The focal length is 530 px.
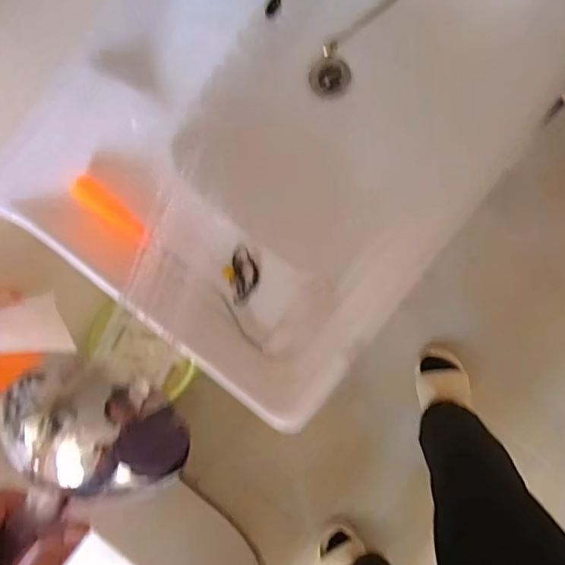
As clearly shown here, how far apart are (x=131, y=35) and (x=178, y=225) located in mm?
222

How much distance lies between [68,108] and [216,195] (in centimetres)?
19.6

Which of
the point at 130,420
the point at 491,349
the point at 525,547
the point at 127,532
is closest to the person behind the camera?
the point at 130,420

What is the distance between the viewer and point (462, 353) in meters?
1.235

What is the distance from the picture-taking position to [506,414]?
118.6 centimetres

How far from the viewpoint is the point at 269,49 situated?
72.9 centimetres

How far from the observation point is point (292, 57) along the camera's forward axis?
0.758 m

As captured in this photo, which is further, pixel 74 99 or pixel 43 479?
pixel 74 99

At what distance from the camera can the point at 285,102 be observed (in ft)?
2.512

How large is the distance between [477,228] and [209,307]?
78.7cm

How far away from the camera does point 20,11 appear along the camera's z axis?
55.6cm

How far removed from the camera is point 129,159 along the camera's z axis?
67.9 centimetres

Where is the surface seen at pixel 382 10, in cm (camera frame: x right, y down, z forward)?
(14.5, -38.6, 76.1)

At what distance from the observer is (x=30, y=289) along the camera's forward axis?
0.816 metres

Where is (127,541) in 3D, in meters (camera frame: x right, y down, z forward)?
(-0.276, 0.470, 0.968)

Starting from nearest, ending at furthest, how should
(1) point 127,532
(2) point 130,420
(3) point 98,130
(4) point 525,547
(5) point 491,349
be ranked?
(2) point 130,420, (4) point 525,547, (3) point 98,130, (1) point 127,532, (5) point 491,349

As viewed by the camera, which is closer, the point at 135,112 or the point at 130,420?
the point at 130,420

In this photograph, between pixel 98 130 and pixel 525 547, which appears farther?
pixel 98 130

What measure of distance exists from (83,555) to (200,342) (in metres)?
0.561

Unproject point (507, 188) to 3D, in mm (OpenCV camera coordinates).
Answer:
(508, -209, 1171)

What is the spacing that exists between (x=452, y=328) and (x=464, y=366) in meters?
0.094

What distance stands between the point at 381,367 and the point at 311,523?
0.442 metres

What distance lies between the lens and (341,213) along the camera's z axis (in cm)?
72.2
